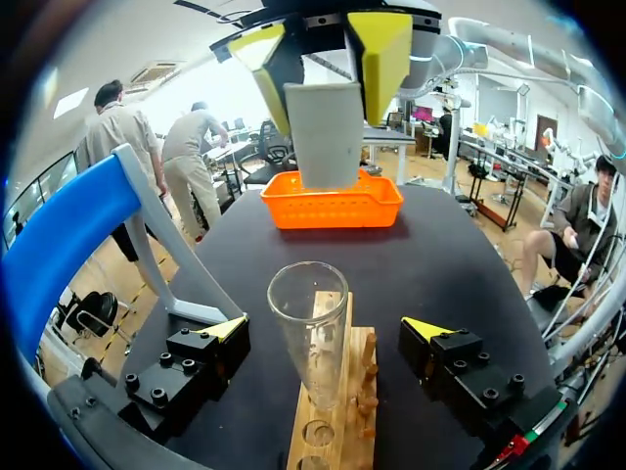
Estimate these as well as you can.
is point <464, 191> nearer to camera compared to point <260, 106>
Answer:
Yes.
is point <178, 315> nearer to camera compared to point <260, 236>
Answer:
Yes.
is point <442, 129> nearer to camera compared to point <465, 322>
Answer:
No.
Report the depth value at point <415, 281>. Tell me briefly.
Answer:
0.311 m, roughly.
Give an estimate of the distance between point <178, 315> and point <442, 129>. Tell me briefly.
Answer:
Looks like 4.795 m.
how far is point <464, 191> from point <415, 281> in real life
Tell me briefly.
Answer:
I'd say 2.939 m.
